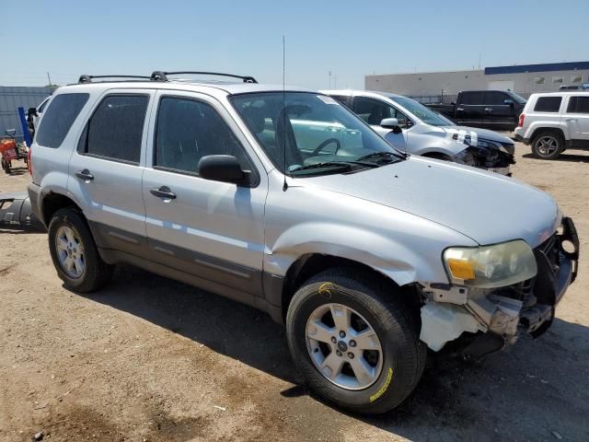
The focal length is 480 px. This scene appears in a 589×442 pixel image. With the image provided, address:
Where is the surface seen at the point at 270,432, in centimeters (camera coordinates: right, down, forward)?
(-14, 121, 277)

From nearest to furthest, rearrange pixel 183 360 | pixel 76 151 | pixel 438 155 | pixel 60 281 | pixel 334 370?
pixel 334 370 < pixel 183 360 < pixel 76 151 < pixel 60 281 < pixel 438 155

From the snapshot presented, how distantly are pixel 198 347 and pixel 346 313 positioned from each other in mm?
1475

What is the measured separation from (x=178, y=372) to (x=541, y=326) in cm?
236

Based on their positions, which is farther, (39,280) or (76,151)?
(39,280)

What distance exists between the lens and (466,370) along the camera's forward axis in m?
3.32

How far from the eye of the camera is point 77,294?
4.71 metres

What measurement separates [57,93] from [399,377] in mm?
4098

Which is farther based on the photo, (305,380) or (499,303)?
(305,380)

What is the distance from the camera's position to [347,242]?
2.63m

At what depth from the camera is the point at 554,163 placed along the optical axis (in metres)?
12.9

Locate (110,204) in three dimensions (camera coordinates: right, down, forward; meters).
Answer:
(-1.51, -0.13, 3.97)

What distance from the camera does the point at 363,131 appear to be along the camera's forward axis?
158 inches

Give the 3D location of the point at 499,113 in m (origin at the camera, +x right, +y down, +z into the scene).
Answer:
(8.17, -4.28, 19.27)

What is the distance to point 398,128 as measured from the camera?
7.48 metres

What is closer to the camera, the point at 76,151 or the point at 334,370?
the point at 334,370

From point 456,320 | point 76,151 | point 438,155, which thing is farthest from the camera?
point 438,155

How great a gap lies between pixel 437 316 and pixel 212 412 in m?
1.50

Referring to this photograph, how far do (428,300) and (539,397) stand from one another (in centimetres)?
123

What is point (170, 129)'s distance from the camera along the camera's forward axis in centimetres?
360

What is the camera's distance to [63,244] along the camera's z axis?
468 cm

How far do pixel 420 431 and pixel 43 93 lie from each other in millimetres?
22233

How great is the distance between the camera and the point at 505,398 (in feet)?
9.95
